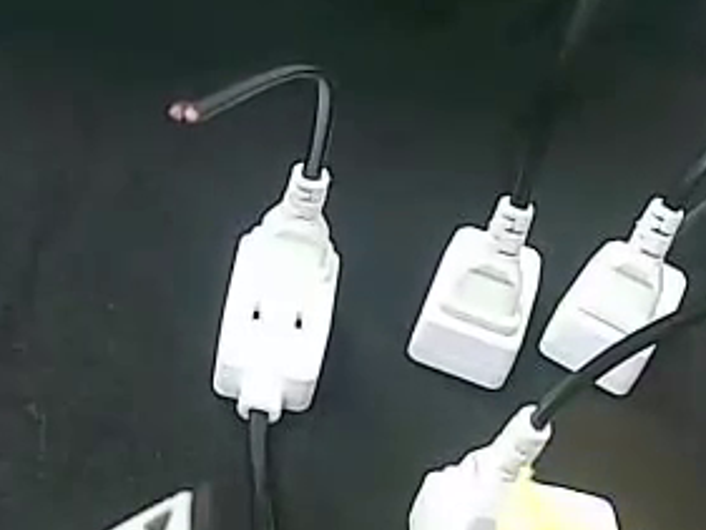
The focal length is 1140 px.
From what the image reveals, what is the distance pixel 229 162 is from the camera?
1.208 feet

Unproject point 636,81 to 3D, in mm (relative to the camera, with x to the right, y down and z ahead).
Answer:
(108, -70, 453)

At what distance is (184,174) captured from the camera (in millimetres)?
359

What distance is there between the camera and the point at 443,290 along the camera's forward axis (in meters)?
0.316

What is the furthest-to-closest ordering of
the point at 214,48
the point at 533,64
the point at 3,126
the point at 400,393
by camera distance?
1. the point at 533,64
2. the point at 214,48
3. the point at 3,126
4. the point at 400,393

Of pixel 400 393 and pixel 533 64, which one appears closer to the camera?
pixel 400 393

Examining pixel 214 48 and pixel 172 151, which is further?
pixel 214 48

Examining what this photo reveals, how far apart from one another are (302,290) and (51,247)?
0.252ft

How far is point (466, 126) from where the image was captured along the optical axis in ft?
1.343

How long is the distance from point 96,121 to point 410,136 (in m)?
0.107

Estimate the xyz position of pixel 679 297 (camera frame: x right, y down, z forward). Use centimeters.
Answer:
(9.2, 1.0, 33.3)

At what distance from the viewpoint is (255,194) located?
35.9cm

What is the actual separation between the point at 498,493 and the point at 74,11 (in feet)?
0.803

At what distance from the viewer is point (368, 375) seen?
12.43 inches

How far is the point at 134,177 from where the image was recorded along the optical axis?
353mm

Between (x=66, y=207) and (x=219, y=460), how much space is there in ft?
0.326

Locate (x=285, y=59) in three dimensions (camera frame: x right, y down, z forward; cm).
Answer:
(-2.5, -7.4, 41.4)

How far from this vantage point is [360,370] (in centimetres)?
31.6

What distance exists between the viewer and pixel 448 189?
0.381 metres

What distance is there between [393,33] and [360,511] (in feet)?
0.715

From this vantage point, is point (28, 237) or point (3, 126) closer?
point (28, 237)

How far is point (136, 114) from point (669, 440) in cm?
19.4

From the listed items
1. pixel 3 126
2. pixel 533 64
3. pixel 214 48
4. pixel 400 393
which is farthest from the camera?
pixel 533 64
